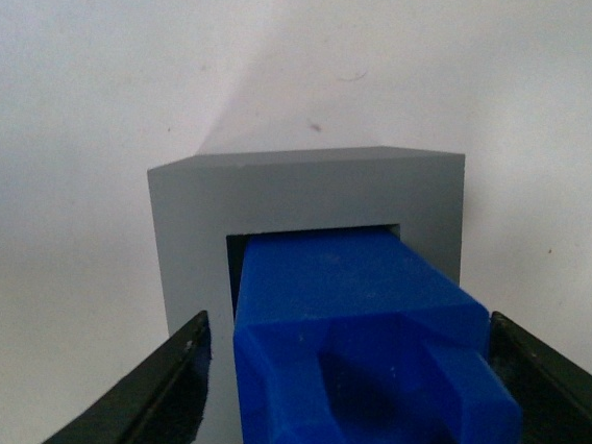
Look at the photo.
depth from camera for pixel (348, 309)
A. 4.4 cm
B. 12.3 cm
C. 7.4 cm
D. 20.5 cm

C

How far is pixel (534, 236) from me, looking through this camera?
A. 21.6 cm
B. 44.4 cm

A

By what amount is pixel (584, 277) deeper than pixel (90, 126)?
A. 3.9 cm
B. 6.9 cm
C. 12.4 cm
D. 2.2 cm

A

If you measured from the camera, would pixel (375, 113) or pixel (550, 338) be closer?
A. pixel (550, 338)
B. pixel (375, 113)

B

